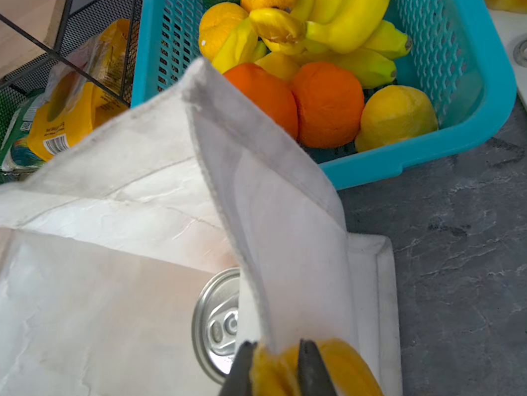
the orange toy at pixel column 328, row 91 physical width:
53 mm.
